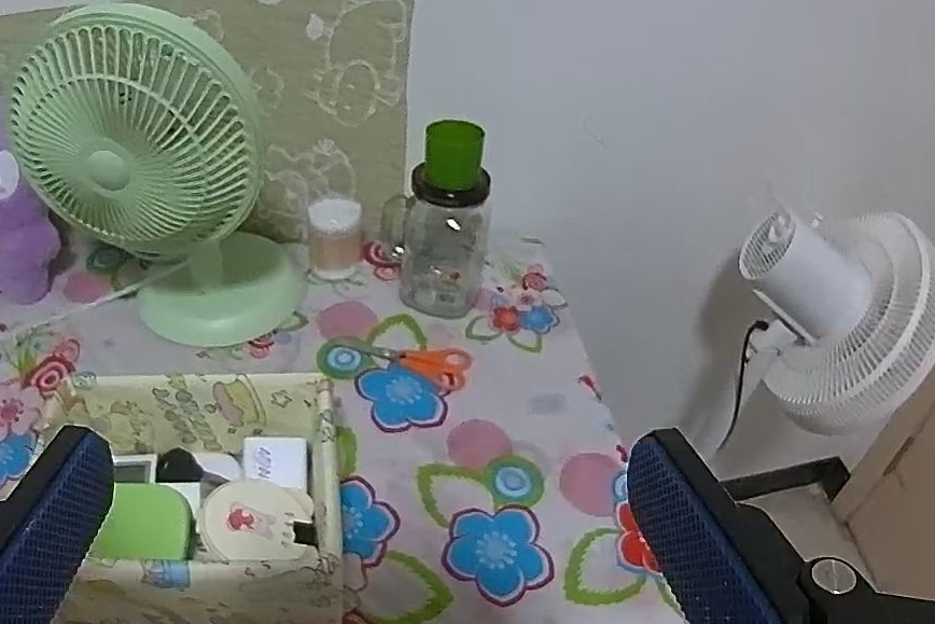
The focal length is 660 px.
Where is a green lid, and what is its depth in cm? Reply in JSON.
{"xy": [455, 141], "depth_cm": 55.9}
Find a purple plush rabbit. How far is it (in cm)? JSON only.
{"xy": [5, 234], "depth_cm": 61.8}
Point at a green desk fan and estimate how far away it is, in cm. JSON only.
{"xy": [131, 112], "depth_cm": 42.9}
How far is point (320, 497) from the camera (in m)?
0.384
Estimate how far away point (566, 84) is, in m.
0.679
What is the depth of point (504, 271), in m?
0.719
